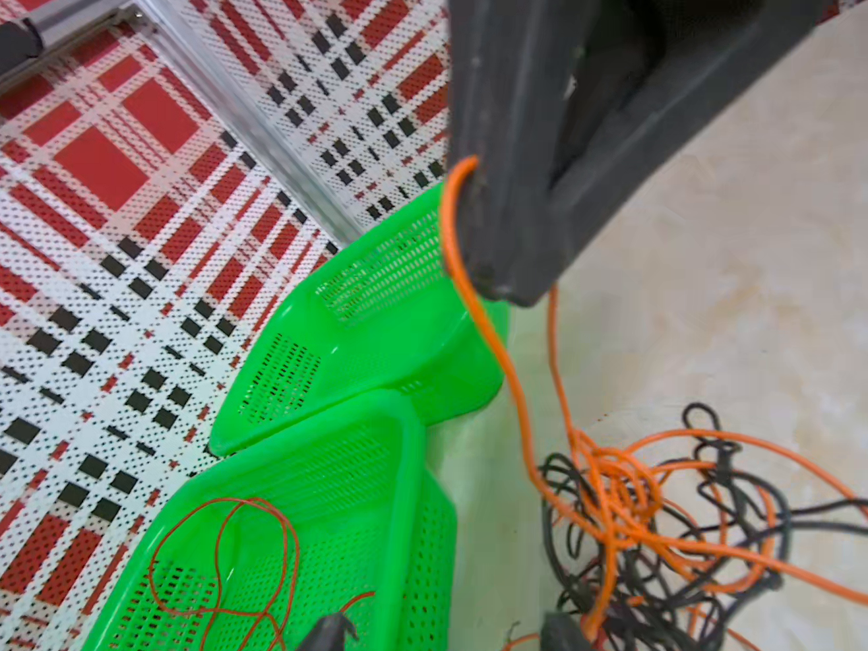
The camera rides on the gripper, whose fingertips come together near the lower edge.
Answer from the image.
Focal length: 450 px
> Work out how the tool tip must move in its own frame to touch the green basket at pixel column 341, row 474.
8.1 centimeters left, 14.8 centimeters down, 25.0 centimeters forward
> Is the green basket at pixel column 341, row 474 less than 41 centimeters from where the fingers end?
yes
